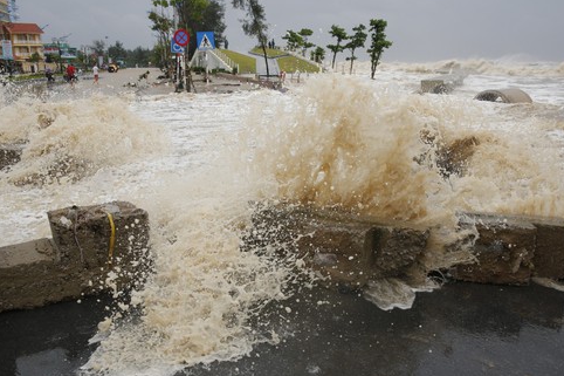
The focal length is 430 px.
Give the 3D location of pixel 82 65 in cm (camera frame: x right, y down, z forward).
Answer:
(-3481, -2139, 7839)

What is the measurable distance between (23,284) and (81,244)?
563 mm

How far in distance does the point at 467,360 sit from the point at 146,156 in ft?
24.2

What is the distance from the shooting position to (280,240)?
424 centimetres

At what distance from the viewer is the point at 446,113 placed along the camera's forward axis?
1047 cm

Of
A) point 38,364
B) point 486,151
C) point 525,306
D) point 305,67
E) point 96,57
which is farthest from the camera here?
point 96,57

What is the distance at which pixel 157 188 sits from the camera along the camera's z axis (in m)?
6.47

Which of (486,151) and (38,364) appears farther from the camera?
(486,151)

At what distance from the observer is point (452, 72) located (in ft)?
163

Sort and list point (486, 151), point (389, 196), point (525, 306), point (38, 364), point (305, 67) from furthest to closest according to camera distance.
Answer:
point (305, 67), point (486, 151), point (389, 196), point (525, 306), point (38, 364)

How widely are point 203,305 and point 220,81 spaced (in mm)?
31292

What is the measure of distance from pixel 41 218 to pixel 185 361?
12.2ft

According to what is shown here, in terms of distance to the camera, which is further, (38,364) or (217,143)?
(217,143)

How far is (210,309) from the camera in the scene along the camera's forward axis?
3.53m

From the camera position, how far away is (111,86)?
95.9 feet

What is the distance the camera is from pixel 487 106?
15.6 metres

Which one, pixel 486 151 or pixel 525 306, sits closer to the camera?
pixel 525 306

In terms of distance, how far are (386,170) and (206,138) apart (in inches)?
267

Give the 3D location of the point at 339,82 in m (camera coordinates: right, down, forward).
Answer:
(0.63, -1.14, 4.74)

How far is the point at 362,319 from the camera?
3.58 metres

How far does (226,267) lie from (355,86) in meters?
2.33

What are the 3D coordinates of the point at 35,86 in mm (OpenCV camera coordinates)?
(-16402, -6752, 29952)

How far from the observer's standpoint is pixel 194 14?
31.2 meters
